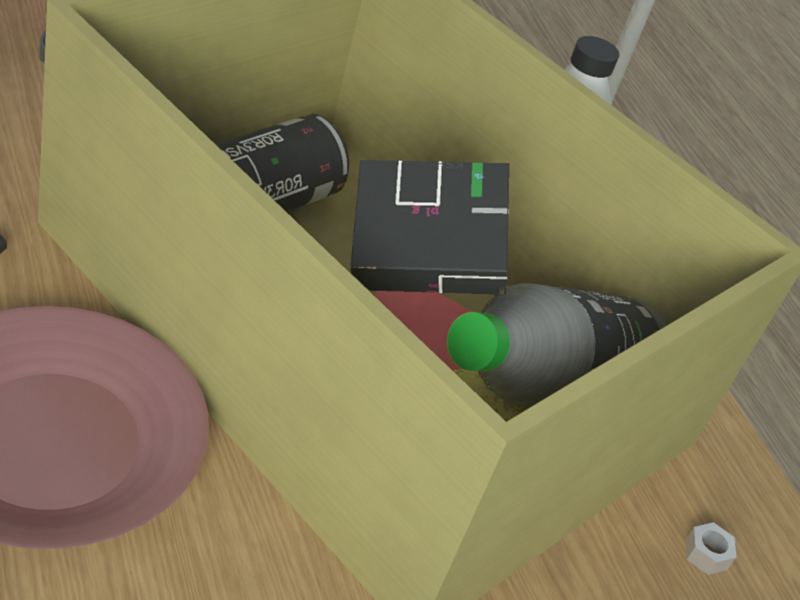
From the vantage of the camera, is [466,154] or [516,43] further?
[466,154]

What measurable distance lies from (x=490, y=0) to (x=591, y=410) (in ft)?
8.120

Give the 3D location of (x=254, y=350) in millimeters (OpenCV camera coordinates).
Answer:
(-79, 28, 668)

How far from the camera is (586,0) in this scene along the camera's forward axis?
10.034ft

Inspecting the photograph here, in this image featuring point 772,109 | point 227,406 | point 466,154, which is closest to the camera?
point 227,406

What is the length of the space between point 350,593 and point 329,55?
0.414 meters

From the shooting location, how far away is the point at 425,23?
84.5cm

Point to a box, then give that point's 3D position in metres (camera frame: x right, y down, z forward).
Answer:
(431, 227), at (0.017, -0.039, 0.660)

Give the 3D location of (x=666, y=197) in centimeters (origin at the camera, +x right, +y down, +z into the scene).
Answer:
(16.2, -6.2, 74.5)

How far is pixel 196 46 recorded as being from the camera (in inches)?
31.42

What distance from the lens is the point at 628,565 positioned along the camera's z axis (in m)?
0.723

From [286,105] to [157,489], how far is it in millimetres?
347

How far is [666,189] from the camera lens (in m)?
0.743

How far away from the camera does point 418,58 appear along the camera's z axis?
0.862 m

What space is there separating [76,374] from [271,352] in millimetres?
141

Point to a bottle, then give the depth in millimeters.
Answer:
[546,338], 643 millimeters

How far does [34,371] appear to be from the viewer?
2.353ft

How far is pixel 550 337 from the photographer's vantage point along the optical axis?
0.644 metres

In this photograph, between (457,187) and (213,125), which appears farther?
(213,125)
